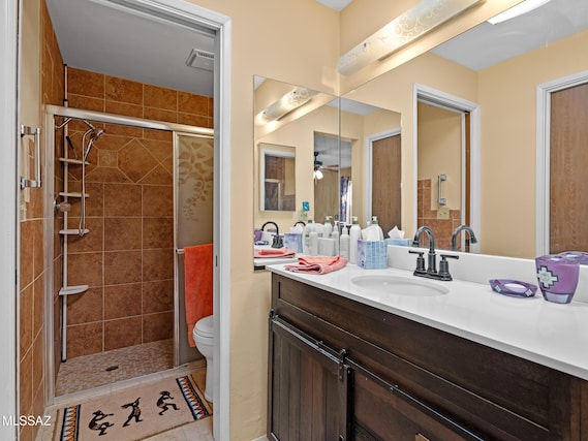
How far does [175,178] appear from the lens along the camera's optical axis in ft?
7.71

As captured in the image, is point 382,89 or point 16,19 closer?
point 16,19

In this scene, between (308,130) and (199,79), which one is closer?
(308,130)

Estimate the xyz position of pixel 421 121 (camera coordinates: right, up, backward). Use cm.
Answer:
(63, 49, -149)

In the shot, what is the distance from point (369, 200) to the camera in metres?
1.82

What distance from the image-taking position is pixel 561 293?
0.90 m

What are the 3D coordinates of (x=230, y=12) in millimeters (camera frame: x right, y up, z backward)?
(-322, 1057, -1517)

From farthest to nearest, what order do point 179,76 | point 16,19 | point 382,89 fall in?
point 179,76 → point 382,89 → point 16,19

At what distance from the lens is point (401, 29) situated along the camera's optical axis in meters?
1.52

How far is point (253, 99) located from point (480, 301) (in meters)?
1.37

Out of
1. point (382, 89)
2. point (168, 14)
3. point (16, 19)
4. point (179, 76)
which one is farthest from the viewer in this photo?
point (179, 76)

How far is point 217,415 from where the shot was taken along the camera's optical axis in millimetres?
1544

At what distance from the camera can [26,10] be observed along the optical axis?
4.25ft

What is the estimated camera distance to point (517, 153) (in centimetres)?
113

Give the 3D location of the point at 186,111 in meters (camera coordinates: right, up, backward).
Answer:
(-1.09, 1.10, -3.00)

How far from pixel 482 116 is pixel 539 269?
2.13 feet

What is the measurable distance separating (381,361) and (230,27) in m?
1.64

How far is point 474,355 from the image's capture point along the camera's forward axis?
69 centimetres

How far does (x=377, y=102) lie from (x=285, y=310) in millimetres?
1266

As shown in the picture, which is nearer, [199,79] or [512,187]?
[512,187]

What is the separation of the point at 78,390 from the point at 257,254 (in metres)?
1.66

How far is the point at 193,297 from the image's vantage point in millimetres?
2239

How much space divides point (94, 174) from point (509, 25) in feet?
9.80
